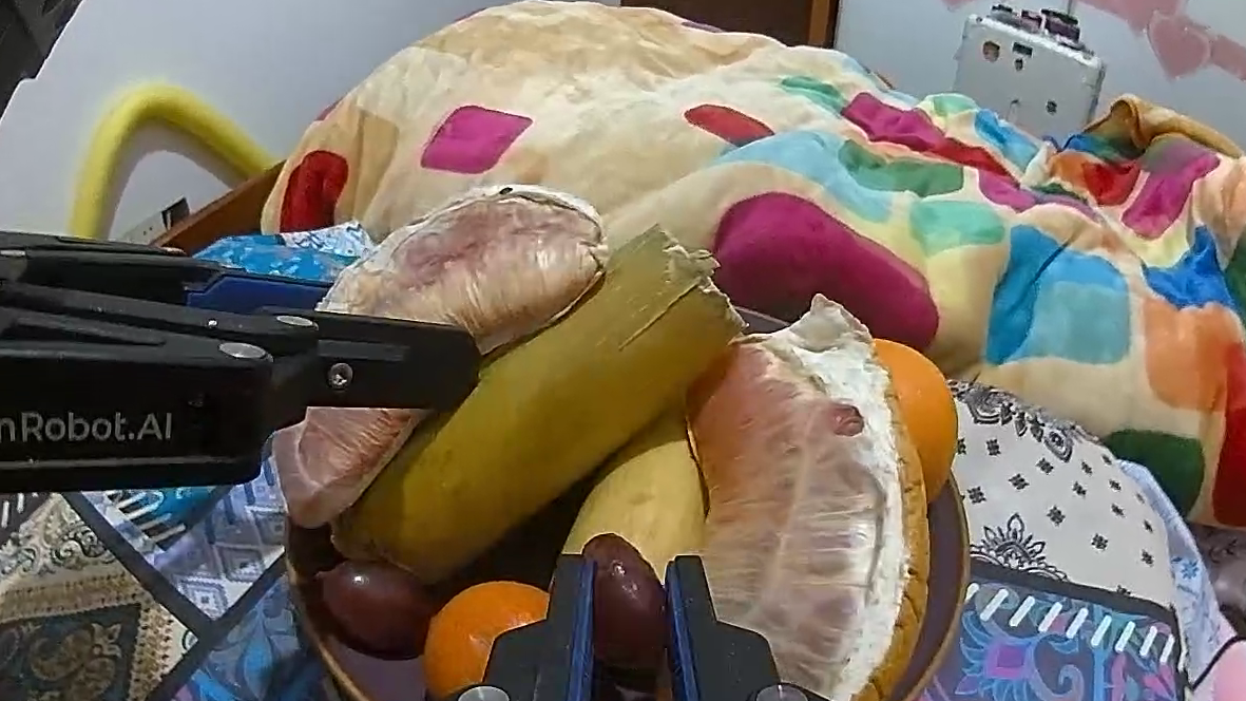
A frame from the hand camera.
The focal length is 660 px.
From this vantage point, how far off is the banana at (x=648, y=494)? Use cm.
The depth is 14.4 cm.

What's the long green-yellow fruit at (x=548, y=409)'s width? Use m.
I'd put it at 0.035 m.

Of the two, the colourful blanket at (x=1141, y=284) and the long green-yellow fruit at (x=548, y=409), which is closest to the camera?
The long green-yellow fruit is in front.

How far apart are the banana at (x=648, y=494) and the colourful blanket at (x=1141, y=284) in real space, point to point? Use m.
roughly 0.503 m

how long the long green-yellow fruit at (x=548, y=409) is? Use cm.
around 10.0 cm

